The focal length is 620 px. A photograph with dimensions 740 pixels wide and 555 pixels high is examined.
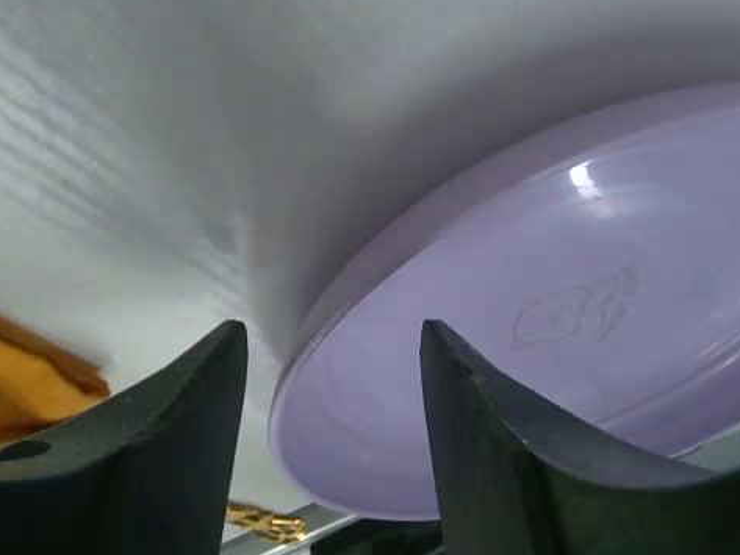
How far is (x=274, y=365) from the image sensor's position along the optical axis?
18.7 cm

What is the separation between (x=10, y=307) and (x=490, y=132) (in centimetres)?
11.9

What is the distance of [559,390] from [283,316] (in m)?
0.12

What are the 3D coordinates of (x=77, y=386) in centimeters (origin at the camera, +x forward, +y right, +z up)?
(16.6, -8.1, -3.0)

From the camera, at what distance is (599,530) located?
0.05 m

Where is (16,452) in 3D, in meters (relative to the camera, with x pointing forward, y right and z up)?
(0.073, -0.043, -0.021)

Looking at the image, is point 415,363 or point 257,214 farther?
point 415,363

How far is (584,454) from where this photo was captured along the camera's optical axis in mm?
76

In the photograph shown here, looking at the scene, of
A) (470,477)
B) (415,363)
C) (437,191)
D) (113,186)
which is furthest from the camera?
(415,363)

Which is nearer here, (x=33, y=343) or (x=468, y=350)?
(x=468, y=350)

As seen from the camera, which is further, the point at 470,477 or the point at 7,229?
the point at 7,229

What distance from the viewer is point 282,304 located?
16.6 cm

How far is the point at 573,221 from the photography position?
0.16m

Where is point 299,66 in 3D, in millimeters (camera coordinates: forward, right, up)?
(113, -13, 40)

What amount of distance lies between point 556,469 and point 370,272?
0.08 m

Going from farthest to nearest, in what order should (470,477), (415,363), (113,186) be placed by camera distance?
1. (415,363)
2. (113,186)
3. (470,477)

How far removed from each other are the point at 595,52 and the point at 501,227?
4.6 cm

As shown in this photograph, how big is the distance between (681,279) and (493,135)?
99 millimetres

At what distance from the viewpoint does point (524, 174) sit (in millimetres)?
132

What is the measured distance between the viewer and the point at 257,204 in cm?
13.6

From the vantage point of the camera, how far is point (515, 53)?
12.2 centimetres

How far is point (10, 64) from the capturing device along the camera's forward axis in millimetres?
99

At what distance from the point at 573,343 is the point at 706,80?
0.323ft
